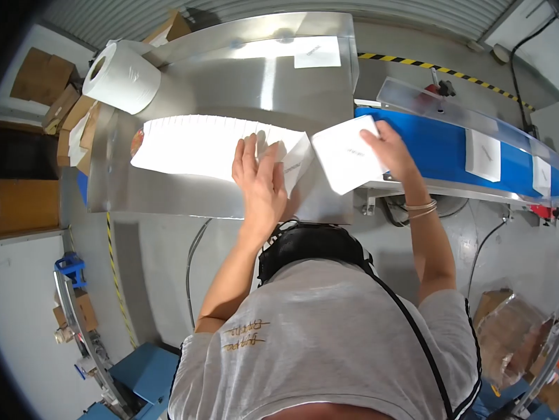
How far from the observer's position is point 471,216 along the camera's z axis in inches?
42.28

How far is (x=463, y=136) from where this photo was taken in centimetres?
37.7

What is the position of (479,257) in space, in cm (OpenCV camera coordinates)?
(152.2, 35.9, 108.1)

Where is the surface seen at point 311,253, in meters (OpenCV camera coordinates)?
(0.066, 0.092, 0.441)

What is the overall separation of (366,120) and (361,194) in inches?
38.16

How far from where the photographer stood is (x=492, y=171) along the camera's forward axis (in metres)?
0.350

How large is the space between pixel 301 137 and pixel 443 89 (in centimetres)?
35.4

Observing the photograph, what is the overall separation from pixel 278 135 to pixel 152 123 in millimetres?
308

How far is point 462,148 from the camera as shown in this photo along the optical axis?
0.380m

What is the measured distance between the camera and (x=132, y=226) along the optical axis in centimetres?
156.5

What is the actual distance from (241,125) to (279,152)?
89 millimetres

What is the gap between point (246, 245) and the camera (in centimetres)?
32.6

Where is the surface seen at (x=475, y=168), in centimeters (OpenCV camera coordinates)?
(47.7, -11.0, 35.8)

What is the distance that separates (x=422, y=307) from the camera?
241mm

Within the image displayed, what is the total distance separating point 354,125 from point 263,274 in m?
0.353

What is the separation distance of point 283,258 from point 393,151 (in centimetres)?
30.2

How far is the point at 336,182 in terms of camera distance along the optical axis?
411 millimetres

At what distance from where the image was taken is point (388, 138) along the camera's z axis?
34.2 centimetres
